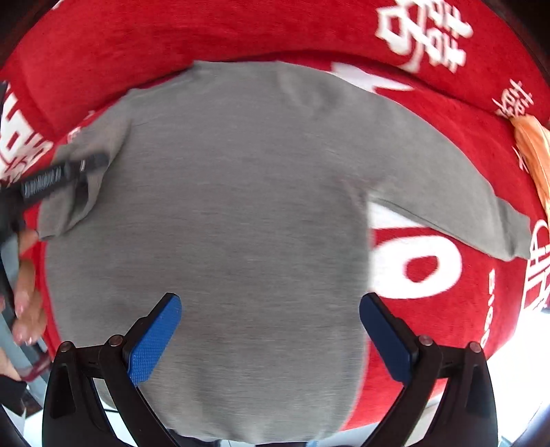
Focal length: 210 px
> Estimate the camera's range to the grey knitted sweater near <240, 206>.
17.2 cm
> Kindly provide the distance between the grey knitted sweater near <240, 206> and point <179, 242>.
6.2 cm
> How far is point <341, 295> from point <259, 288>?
6.6 cm
